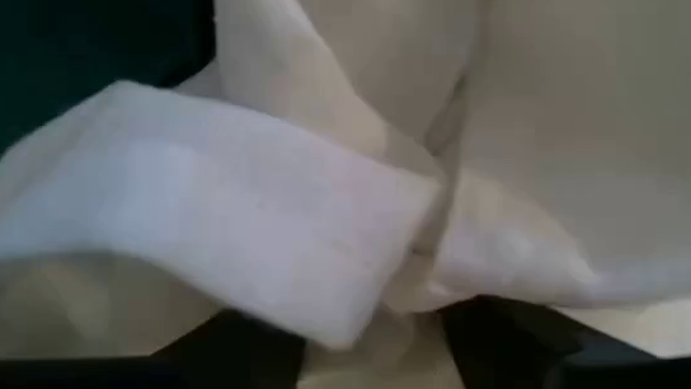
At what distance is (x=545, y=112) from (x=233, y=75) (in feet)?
0.23

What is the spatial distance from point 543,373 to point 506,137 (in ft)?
0.17

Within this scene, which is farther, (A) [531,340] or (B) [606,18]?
(B) [606,18]

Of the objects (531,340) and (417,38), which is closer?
(531,340)

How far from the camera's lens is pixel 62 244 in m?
0.07

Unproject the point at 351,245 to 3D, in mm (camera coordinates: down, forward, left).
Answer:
(10, 80, -1)

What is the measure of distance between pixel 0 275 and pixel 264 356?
0.06 m

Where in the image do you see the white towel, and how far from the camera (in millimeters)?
(243,215), 77 millimeters

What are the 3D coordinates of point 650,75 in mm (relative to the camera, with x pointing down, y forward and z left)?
(-27, 96, -70)

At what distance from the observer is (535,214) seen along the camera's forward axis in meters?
0.09

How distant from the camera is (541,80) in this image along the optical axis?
9.4 cm

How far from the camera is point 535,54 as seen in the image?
0.301ft

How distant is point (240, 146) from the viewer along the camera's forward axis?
7.8 cm

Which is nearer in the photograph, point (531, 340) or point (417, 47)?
point (531, 340)

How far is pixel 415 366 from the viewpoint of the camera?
0.10 m

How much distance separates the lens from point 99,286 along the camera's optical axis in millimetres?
90

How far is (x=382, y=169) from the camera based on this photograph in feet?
0.27
